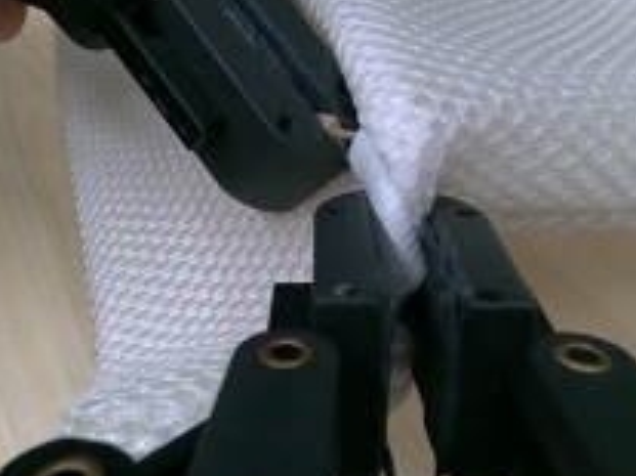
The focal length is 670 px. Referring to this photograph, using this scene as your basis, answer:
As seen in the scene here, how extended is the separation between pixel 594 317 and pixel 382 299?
121mm

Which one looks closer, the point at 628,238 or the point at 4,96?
the point at 628,238

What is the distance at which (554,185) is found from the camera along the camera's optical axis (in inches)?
4.21

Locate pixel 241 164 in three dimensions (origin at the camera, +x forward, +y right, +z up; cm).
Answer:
(11.6, -1.3, 1.3)

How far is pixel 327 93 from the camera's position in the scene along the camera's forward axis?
0.325 ft

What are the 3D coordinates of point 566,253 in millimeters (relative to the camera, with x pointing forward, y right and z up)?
(184, 69, -4)

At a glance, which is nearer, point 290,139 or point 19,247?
point 290,139

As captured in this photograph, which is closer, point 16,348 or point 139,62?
point 139,62

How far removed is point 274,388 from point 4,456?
0.14 metres

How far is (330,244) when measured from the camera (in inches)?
3.26

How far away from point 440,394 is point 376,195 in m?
0.03

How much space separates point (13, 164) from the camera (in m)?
0.23

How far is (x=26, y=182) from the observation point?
0.22 meters

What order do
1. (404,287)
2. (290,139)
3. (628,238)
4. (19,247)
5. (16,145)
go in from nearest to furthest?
(404,287) < (290,139) < (628,238) < (19,247) < (16,145)

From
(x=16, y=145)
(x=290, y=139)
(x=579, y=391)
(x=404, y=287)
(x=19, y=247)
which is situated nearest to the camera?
(x=579, y=391)

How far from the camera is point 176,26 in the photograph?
110mm

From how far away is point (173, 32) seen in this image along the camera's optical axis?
0.11 metres

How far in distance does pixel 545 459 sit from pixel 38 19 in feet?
0.89

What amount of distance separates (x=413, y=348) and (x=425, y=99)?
3.5 centimetres

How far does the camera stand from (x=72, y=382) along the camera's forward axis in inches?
7.16

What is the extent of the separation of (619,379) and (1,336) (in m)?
0.17

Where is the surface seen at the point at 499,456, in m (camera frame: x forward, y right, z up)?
(0.075, 0.020, -0.024)

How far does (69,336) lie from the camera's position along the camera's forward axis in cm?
18.9
